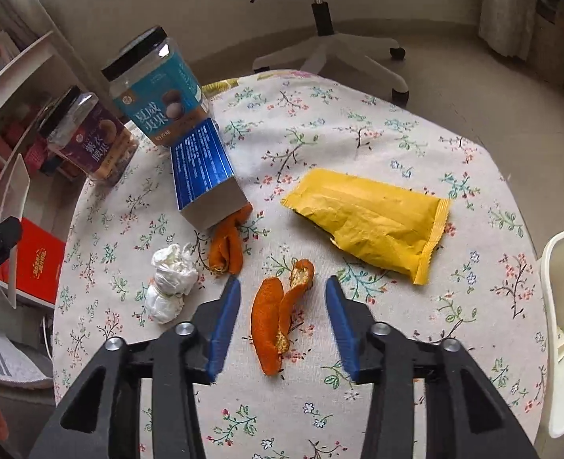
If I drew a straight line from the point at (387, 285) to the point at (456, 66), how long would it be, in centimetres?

101.1 cm

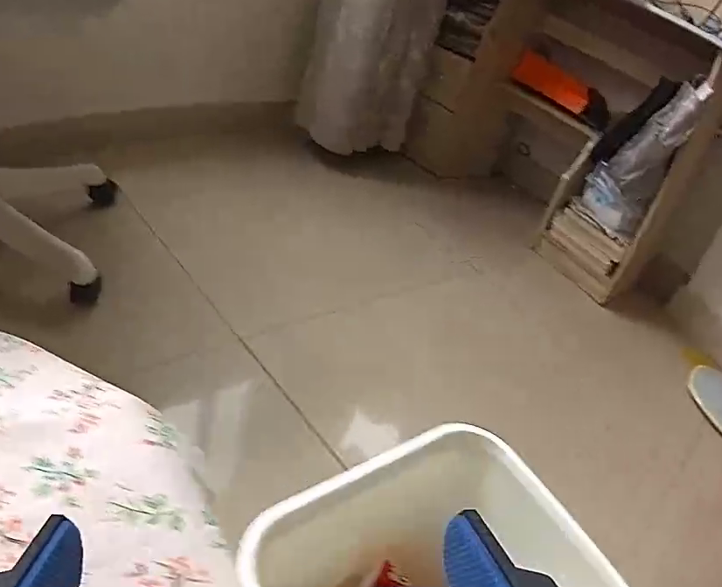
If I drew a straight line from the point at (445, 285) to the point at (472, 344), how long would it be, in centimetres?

17.1 cm

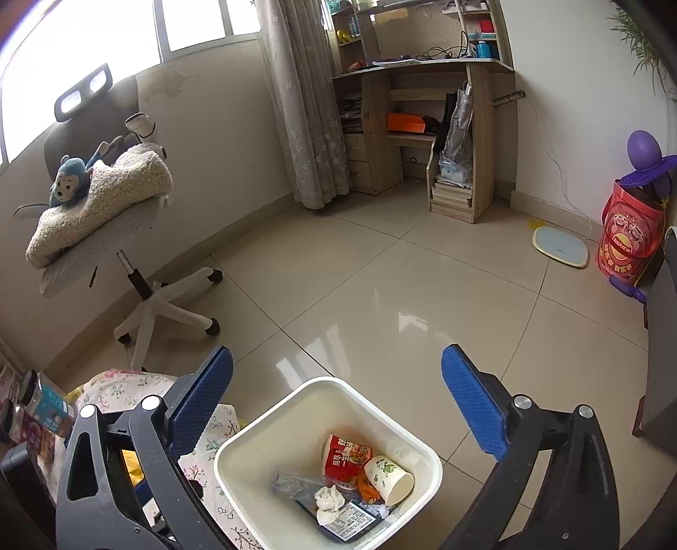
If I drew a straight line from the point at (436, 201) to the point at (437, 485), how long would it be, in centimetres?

114.8 cm

